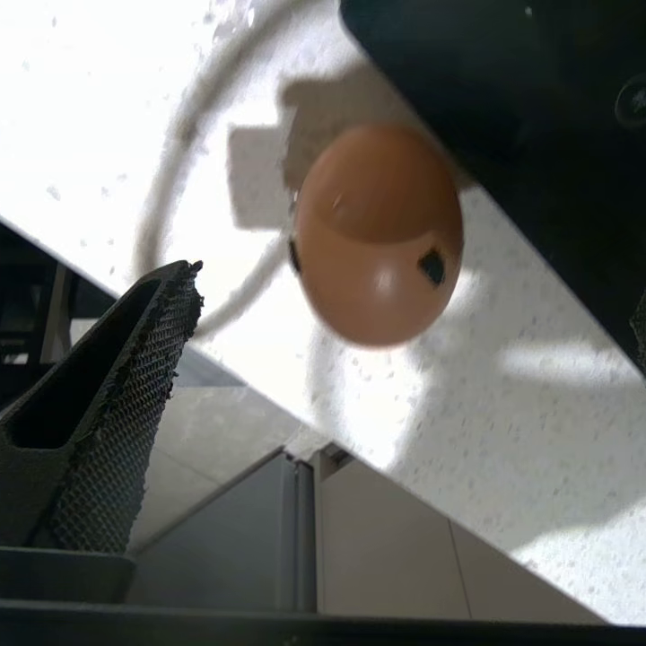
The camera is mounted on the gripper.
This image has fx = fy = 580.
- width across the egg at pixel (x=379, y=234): 4.0 cm.
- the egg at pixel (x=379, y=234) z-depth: 12.8 cm.
